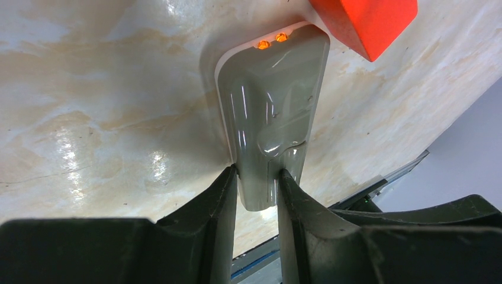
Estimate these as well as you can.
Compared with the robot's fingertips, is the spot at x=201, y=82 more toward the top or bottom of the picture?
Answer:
top
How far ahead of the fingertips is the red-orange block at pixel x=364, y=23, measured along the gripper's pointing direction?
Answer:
0.6 cm
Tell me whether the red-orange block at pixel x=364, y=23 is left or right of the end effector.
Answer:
right
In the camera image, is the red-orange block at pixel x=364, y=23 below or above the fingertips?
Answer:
above
